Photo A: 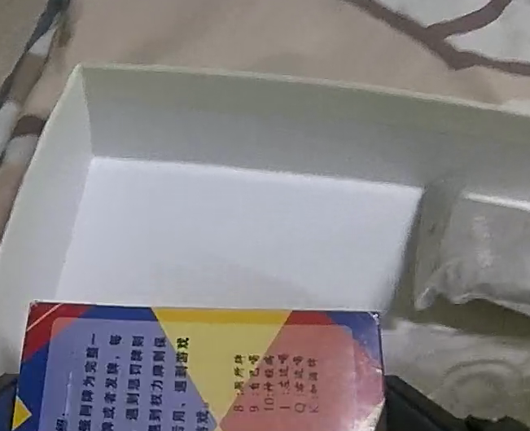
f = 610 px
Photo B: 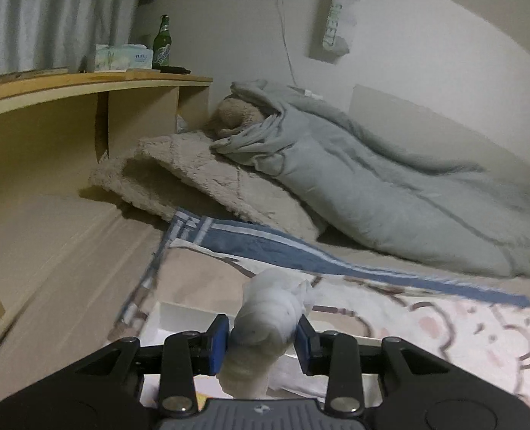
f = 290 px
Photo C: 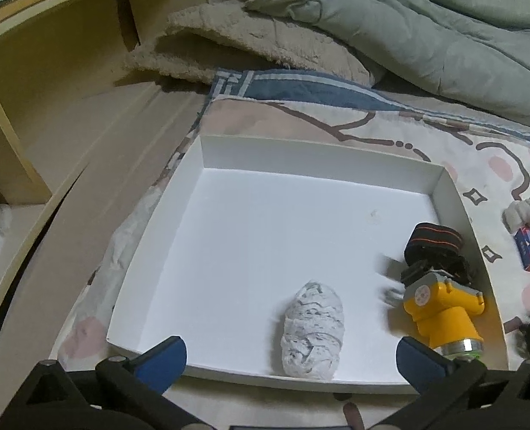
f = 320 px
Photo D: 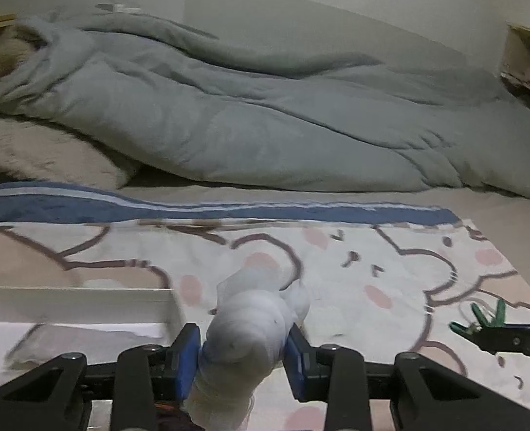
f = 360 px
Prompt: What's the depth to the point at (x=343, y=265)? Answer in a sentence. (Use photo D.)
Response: Measured from the camera, the point at (x=343, y=265) is 20.7 in away.

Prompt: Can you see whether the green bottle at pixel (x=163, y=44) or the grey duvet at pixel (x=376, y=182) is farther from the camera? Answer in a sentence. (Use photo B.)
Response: Between the green bottle at pixel (x=163, y=44) and the grey duvet at pixel (x=376, y=182), the one lying at greater depth is the green bottle.

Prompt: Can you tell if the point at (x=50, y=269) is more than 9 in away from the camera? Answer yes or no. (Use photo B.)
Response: yes

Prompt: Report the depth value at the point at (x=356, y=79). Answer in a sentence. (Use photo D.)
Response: The camera is separated from the point at (x=356, y=79) by 41.5 in.

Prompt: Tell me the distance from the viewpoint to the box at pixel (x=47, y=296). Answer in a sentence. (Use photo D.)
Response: The z-distance from the camera to the box at pixel (x=47, y=296) is 13.1 in.

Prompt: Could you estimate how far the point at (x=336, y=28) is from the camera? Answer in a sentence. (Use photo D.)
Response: From the lens, the point at (x=336, y=28) is about 45.4 in away.

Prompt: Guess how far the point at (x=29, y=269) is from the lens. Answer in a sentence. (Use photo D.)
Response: The camera is separated from the point at (x=29, y=269) by 15.6 in.

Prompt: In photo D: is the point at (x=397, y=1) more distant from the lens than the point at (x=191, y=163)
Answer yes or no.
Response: yes

